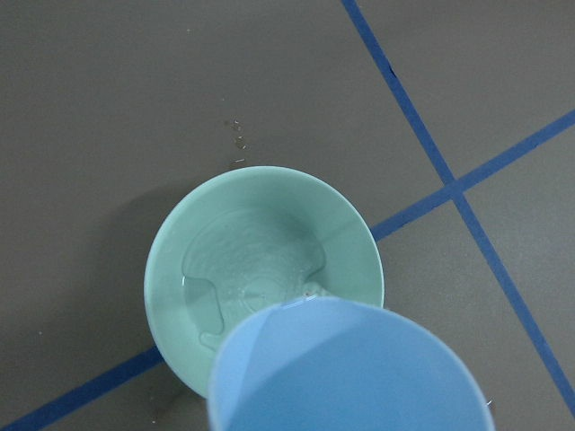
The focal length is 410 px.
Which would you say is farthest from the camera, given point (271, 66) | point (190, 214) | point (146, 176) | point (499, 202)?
point (499, 202)

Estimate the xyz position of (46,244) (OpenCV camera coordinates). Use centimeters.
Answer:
(-13.2, 1.7, 22.6)

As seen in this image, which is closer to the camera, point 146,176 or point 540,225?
point 146,176

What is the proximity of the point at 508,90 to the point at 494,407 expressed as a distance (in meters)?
0.230

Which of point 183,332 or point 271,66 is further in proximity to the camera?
point 271,66

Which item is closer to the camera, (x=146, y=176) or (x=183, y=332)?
(x=183, y=332)

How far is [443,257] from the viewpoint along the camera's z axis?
279mm

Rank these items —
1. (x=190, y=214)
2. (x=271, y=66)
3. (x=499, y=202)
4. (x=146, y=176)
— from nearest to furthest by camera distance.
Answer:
(x=190, y=214) < (x=146, y=176) < (x=271, y=66) < (x=499, y=202)

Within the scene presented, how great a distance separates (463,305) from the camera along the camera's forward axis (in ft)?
0.904

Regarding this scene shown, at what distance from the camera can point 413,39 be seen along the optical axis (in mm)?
309

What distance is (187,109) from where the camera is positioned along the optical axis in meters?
0.259

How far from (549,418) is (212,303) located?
0.236 metres

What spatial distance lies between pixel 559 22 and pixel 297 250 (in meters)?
0.303

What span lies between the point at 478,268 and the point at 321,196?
0.135 meters

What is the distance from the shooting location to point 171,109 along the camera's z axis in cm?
25.6

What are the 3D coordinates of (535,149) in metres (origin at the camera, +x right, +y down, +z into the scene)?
(0.188, -0.049, 0.314)

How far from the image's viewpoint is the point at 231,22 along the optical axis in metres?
0.277

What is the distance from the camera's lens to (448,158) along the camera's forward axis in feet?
0.968

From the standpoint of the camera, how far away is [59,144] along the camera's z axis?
0.779ft

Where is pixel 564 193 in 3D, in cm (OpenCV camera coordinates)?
(21.0, -1.5, 31.3)

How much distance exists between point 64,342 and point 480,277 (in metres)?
0.259

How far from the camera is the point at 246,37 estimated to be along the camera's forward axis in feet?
0.910

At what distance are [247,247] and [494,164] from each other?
0.193 meters
